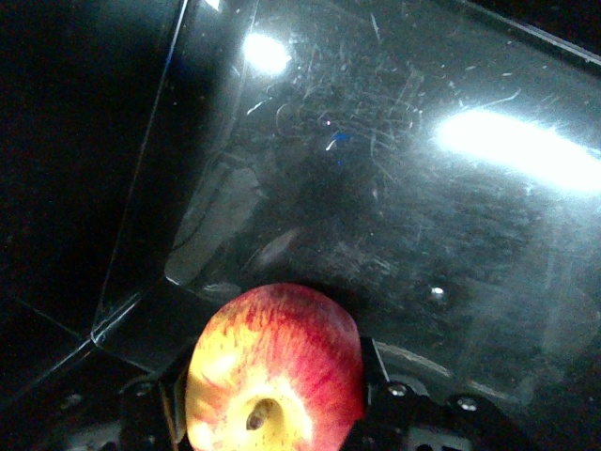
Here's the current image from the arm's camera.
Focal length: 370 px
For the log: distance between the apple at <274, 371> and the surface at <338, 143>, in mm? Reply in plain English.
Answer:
roughly 92 mm
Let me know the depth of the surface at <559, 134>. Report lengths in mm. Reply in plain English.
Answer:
Estimated at 139 mm.
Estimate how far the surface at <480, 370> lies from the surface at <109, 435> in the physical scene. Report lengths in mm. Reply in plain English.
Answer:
Somewhere around 156 mm.
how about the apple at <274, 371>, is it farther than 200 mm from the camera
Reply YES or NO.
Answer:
NO
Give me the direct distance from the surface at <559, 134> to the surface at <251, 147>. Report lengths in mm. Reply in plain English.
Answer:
approx 123 mm
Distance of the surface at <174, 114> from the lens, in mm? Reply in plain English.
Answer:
It's roughly 160 mm from the lens.
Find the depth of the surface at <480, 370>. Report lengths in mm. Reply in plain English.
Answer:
Looks like 172 mm.
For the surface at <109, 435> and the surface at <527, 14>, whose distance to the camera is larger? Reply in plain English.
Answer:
The more distant is the surface at <527, 14>.
